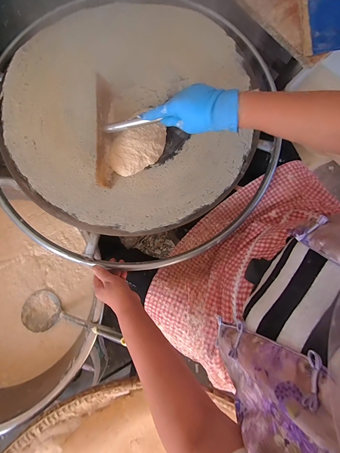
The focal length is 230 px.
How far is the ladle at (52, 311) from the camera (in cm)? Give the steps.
Edge pixels: (20, 319), (121, 335)
Physical span ≈ 26.7 cm
Span in pixels = √((121 - 20)² + (335 - 319)²) = 102 px
Depth = focal length × physical span / span in pixels = 230 × 26.7 / 102 = 60.2 cm
